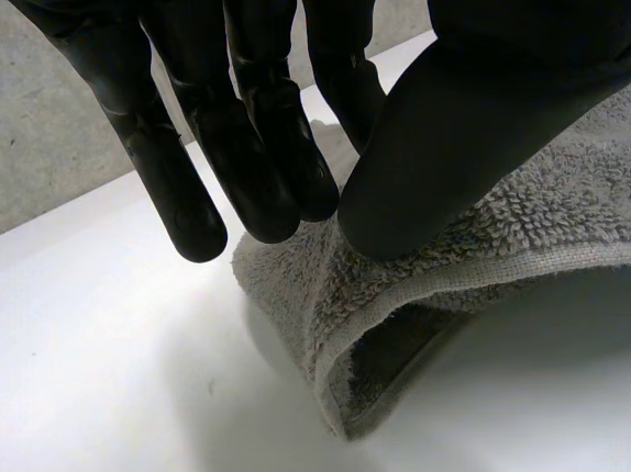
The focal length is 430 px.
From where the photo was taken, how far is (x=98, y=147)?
0.620 metres

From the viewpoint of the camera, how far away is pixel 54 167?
600 mm

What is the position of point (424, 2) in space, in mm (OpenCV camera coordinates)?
(212, -452, 838)

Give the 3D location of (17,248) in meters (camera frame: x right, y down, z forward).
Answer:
(-0.369, 0.016, 0.535)

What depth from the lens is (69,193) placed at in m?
0.617

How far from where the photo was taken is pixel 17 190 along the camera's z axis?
0.585 meters

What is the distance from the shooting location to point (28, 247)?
1.741ft

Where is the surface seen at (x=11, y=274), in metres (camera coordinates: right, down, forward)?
(-0.339, 0.044, 0.481)

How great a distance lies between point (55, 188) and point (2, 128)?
0.094 meters

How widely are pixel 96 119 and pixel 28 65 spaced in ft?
0.314

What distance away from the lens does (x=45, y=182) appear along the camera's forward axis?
599mm

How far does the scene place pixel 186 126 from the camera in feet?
2.202

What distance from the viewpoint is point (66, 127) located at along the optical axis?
1.948ft

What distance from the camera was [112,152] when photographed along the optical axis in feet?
2.075
